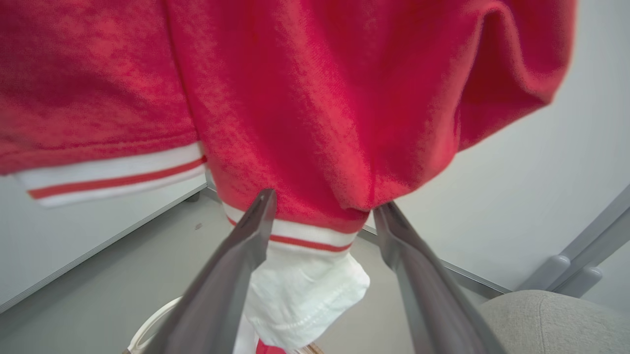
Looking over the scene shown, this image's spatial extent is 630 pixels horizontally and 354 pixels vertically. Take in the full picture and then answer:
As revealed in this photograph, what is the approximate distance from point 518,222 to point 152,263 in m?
0.89

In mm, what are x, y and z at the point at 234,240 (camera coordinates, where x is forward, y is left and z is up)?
(79, 26, -21)

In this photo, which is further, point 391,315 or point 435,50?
point 391,315

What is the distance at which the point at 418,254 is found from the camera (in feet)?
0.24

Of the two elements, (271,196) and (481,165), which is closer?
(271,196)

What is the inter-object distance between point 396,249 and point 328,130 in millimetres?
49

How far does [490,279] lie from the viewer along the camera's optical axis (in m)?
0.61

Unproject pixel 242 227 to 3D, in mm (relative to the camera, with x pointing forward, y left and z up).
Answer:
(84, 25, -18)

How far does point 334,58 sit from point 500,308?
0.42 m

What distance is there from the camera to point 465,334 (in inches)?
2.09

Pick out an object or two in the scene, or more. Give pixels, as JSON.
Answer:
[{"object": "white-striped hem", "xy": [295, 236]}]

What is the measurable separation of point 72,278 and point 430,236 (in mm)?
907

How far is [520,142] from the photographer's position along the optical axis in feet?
1.49

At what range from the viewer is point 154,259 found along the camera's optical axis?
629mm

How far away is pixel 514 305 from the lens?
12.49 inches

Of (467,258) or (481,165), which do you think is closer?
(481,165)

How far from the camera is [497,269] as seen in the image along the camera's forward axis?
0.59m

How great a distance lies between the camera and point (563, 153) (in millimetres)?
429
